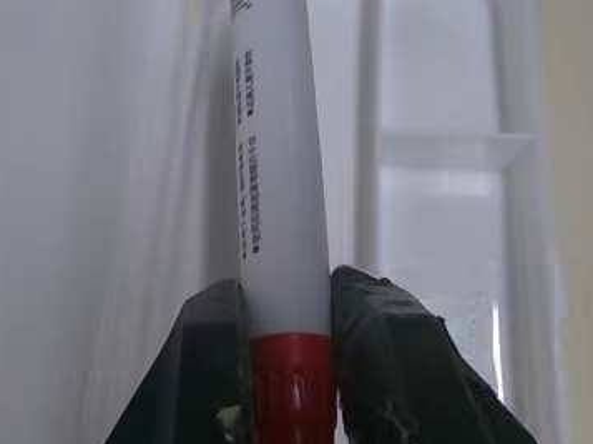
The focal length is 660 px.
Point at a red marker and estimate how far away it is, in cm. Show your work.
Position in the image: (278, 145)
Edges: (240, 224), (324, 220)
Size in the image = sqrt((324 - 240)^2 + (224 - 220)^2) = 84 px
Physical size ≈ 1.3 cm
Distance from the camera = focal length * physical size / size in the image = 660 * 1.3 / 84 = 10.2 cm
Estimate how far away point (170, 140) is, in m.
0.18
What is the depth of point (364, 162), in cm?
17.0
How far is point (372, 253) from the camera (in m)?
0.16
